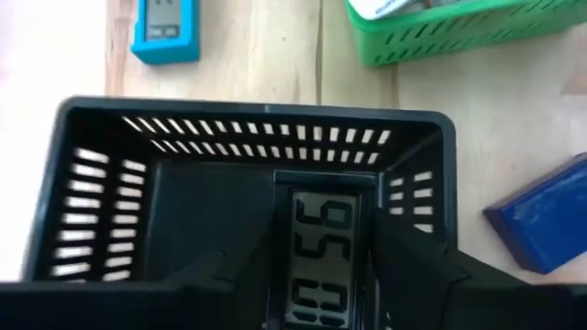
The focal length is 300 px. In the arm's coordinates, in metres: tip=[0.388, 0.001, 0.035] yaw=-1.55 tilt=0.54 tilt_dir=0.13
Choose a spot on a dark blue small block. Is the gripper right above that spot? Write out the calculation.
Dark blue small block: at (537, 219)
Where the gripper would land: (323, 219)
Gap right in the picture: about 0.098 m
Gap up in the picture: about 0.000 m
Picture right, in the arm's axes = (cos(yaw), sin(yaw)) = (cos(-1.55), sin(-1.55)) = (0.021, -1.000)
Picture up, in the arm's axes = (-sin(yaw), cos(yaw)) = (1.000, 0.021)
Move = gap right * picture right + gap up * picture up = 0.098 * (0.021, -1.000) + 0.000 * (1.000, 0.021) = (0.002, -0.098) m
Target = tip + move = (0.388, 0.001) + (0.002, -0.098) = (0.390, -0.097) m
Length of the move = sqrt(0.002^2 + (-0.098)^2) = 0.098 m
Lined up (within 0.02 m)? 0.098 >= 0.02, so no
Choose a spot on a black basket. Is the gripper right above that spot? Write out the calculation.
Black basket: at (176, 174)
Where the gripper would land: (323, 219)
Gap right in the picture: about -0.079 m
Gap up in the picture: about 0.025 m
Picture right, in the arm's axes = (cos(yaw), sin(yaw)) = (cos(-1.55), sin(-1.55)) = (0.021, -1.000)
Picture up, in the arm's axes = (-sin(yaw), cos(yaw)) = (1.000, 0.021)
Move = gap right * picture right + gap up * picture up = -0.079 * (0.021, -1.000) + 0.025 * (1.000, 0.021) = (0.023, 0.080) m
Target = tip + move = (0.388, 0.001) + (0.023, 0.080) = (0.411, 0.081) m
Length of the move = sqrt(0.023^2 + 0.080^2) = 0.083 m
Lined up (within 0.02 m)? 0.083 >= 0.02, so no
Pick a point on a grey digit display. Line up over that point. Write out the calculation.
Grey digit display: at (168, 23)
Where the gripper would land: (323, 219)
Gap right in the picture: about -0.085 m
Gap up in the picture: about 0.111 m
Picture right, in the arm's axes = (cos(yaw), sin(yaw)) = (cos(-1.55), sin(-1.55)) = (0.021, -1.000)
Picture up, in the arm's axes = (-sin(yaw), cos(yaw)) = (1.000, 0.021)
Move = gap right * picture right + gap up * picture up = -0.085 * (0.021, -1.000) + 0.111 * (1.000, 0.021) = (0.109, 0.087) m
Target = tip + move = (0.388, 0.001) + (0.109, 0.087) = (0.497, 0.088) m
Length of the move = sqrt(0.109^2 + 0.087^2) = 0.139 m
Lined up before the move (within 0.02 m)? 0.139 >= 0.02, so no
